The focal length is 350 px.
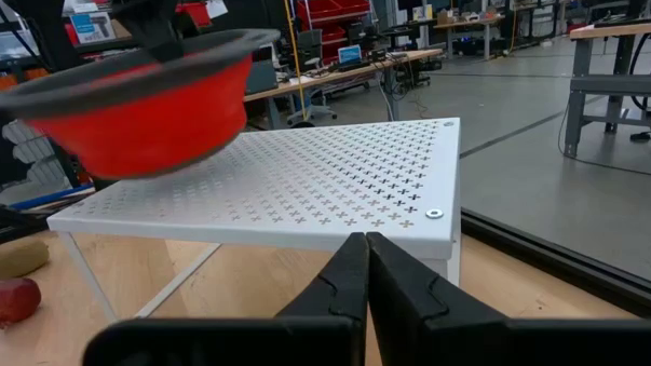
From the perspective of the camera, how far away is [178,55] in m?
0.37

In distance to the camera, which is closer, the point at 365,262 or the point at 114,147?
the point at 365,262

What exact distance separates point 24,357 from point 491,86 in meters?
5.06

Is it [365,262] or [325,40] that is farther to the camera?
[325,40]

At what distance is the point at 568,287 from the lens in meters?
0.30

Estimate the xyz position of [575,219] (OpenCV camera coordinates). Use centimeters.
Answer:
(128.4, 18.9, 175.3)

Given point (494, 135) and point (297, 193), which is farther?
point (494, 135)

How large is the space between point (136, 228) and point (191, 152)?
0.226 feet

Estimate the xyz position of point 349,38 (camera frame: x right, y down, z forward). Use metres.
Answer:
(0.344, -2.091, 5.044)

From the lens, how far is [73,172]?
7.615ft

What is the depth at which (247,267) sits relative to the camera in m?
0.42

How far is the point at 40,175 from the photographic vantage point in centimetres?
230.9

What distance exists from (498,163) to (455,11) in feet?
13.19

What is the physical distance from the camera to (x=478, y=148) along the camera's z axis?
2.82 meters

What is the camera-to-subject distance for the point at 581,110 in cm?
226.7

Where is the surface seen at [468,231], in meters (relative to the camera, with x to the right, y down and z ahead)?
(0.166, 0.057, 0.403)

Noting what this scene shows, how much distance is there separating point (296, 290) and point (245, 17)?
5027mm

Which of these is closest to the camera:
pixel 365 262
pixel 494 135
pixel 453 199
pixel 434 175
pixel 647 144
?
pixel 365 262

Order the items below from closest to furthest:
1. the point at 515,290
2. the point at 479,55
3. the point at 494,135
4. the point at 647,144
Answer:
the point at 515,290, the point at 647,144, the point at 494,135, the point at 479,55

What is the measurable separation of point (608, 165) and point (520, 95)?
201.6cm

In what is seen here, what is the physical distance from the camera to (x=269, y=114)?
8.859ft

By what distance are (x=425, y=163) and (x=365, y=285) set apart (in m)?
0.20

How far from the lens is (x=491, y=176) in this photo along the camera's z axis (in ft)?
7.68
